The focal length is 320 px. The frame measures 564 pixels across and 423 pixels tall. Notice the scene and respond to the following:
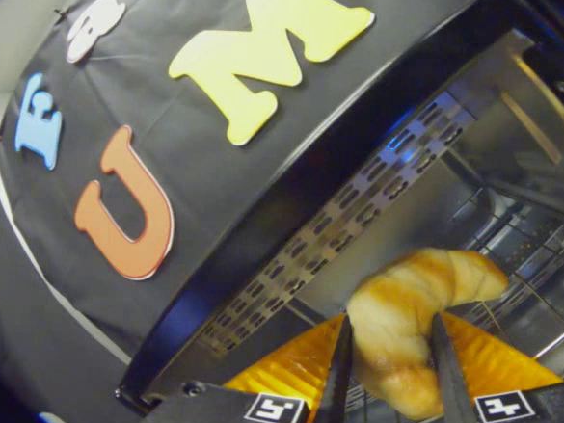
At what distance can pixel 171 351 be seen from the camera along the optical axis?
125 mm

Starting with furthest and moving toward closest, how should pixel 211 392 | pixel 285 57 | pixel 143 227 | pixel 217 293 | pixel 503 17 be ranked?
pixel 143 227, pixel 285 57, pixel 217 293, pixel 211 392, pixel 503 17

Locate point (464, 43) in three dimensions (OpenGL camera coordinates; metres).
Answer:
(0.043, 0.051, -0.059)

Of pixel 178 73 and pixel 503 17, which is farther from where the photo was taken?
pixel 178 73

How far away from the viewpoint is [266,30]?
498 mm

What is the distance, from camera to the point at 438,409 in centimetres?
9.0

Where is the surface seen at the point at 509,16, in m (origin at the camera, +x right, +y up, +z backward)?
(0.055, 0.061, -0.050)

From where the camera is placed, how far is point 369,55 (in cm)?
44.2

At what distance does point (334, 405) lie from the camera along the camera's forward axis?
76 mm

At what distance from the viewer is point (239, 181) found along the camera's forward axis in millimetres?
556

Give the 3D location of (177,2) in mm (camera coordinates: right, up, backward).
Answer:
(-314, 537, -552)

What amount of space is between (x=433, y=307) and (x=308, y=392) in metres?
0.078

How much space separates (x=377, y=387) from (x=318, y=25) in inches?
22.93

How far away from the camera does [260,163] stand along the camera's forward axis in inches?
21.18

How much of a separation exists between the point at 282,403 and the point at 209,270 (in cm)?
5.1

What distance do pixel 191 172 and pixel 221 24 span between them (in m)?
0.347

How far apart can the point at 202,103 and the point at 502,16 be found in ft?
1.900

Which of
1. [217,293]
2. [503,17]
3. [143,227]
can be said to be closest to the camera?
[503,17]

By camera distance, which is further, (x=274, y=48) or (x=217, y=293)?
(x=274, y=48)

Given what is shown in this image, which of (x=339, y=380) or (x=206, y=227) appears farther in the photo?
(x=206, y=227)

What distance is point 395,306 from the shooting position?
12.1 cm

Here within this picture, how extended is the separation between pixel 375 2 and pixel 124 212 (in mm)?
696

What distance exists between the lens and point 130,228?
645 millimetres
